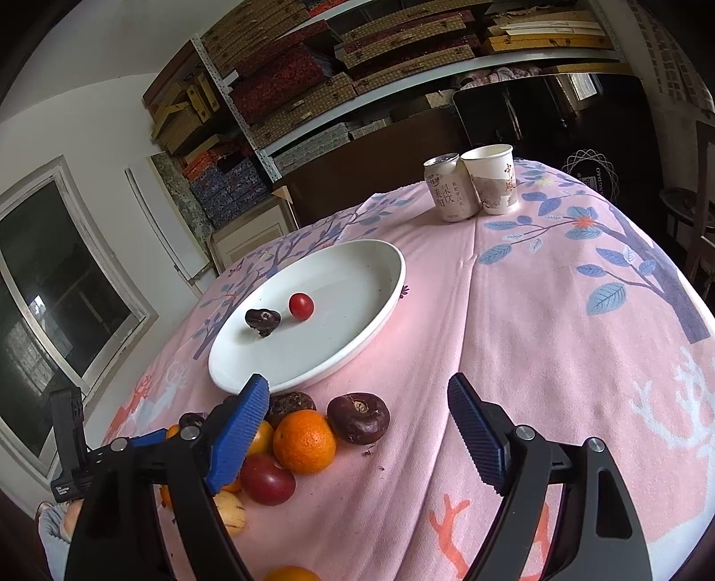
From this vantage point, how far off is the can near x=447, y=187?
~332 mm
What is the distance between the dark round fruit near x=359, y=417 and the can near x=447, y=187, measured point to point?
~306 mm
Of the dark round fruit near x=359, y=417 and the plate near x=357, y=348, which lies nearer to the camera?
The dark round fruit
